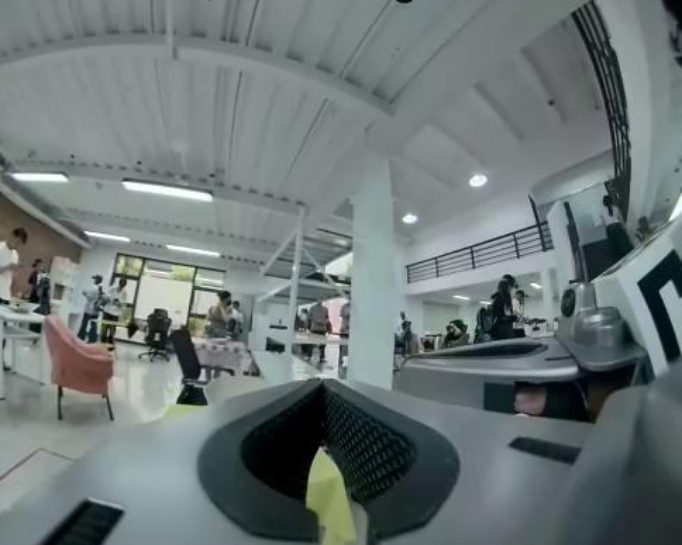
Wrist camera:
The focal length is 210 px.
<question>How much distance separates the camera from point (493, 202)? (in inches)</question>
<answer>about 229.7 inches</answer>
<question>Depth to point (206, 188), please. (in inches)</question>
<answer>about 97.9 inches</answer>
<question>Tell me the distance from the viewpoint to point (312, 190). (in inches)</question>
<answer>about 109.3 inches</answer>
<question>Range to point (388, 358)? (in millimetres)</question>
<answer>about 1387 millimetres</answer>
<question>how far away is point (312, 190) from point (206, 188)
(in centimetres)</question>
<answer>about 148.0 centimetres</answer>
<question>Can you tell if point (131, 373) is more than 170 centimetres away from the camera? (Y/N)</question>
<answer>Y</answer>
